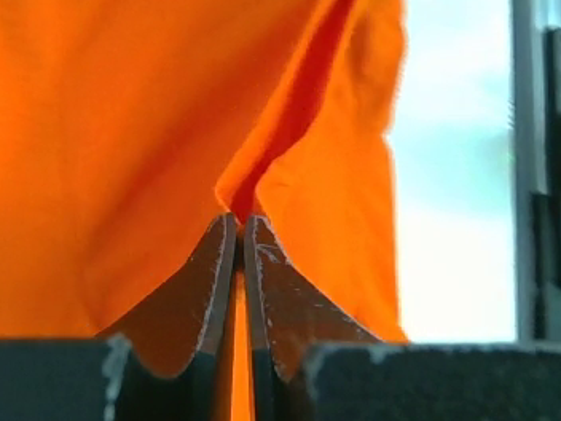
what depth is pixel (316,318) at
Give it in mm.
89
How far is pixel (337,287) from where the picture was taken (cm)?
27.7
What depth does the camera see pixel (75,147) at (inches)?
7.7
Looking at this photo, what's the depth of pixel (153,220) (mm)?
184
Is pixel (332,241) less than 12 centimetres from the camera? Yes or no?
No
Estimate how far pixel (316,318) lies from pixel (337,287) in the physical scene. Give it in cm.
19.0
